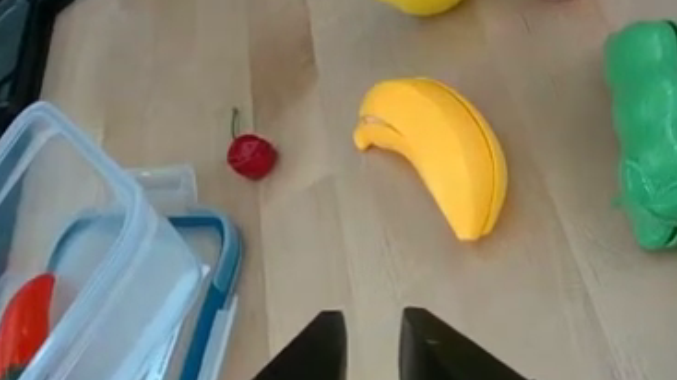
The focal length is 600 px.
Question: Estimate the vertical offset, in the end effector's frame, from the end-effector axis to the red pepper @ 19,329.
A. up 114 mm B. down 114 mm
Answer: B

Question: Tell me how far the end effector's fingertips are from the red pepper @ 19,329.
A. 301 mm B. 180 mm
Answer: A

